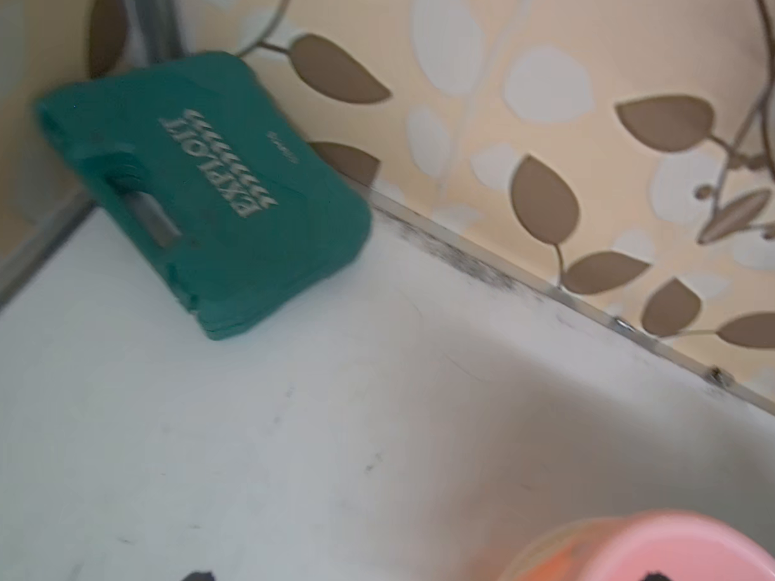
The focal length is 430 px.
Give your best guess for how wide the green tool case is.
246 mm.

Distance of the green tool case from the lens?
372 mm.

